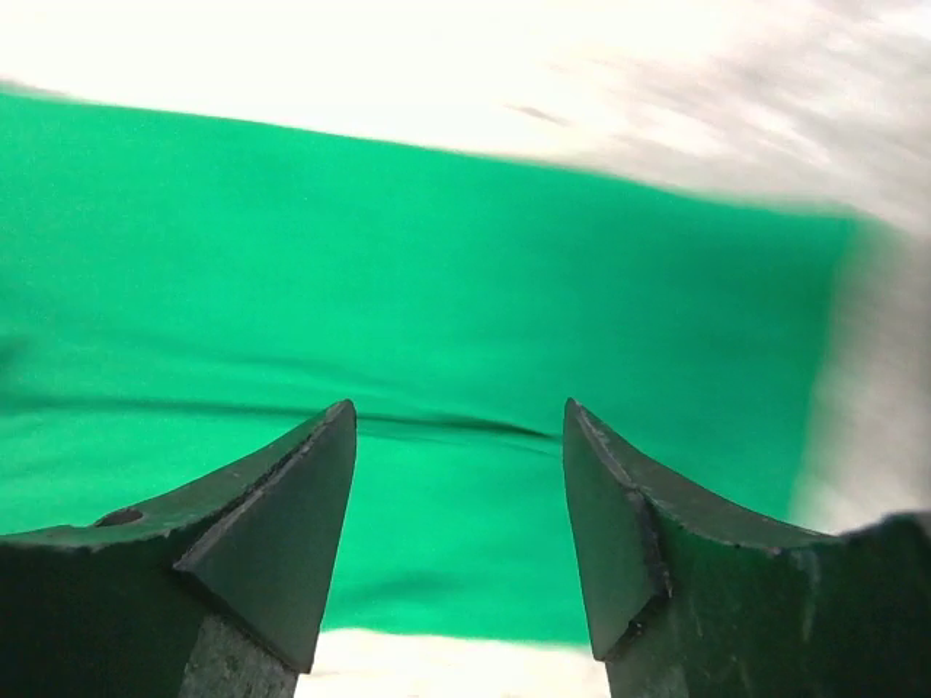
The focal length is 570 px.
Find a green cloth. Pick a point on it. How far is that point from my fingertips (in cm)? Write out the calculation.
Where the fingertips would meet: pixel (456, 417), depth ≈ 14.9 cm
Green cloth: pixel (211, 277), depth ≈ 24.0 cm
Forward = object depth − fingertip depth = 24.0 − 14.9 = 9.1 cm
Right of the fingertips ≈ -10.7 cm
Down from the fingertips ≈ -4.8 cm
Distance = √(forward² + right² + down²) = √(9.1² + (-10.7)² + (-4.8)²) = 14.8 cm
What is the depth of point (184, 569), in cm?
6.4
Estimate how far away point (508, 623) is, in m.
0.284
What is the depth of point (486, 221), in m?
0.239
